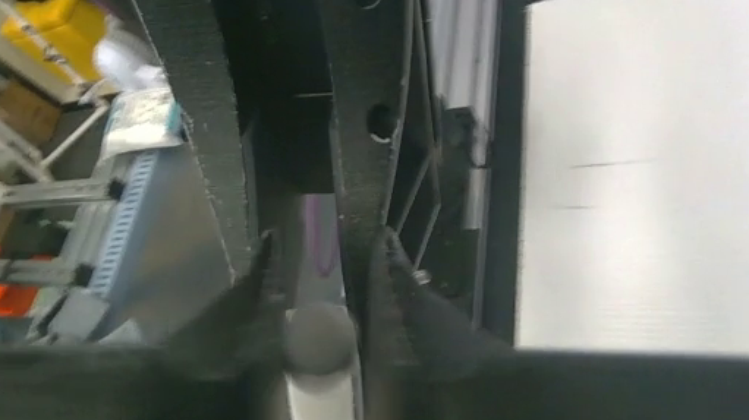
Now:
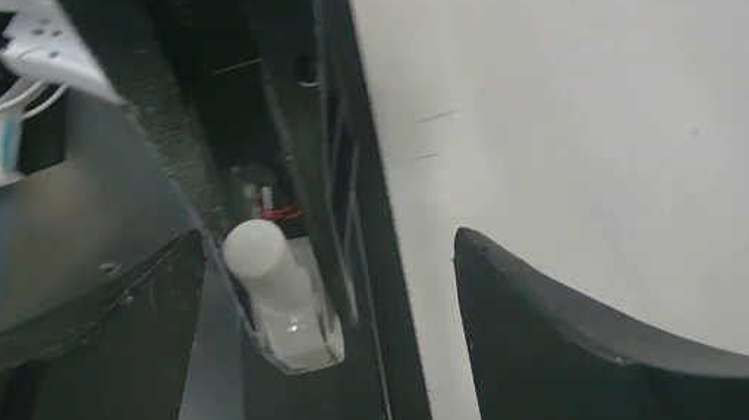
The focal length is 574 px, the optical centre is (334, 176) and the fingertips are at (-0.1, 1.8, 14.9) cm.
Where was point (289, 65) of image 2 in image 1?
[363, 113]
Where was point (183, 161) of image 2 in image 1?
[226, 188]
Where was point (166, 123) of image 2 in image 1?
[216, 144]
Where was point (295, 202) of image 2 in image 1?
[342, 263]
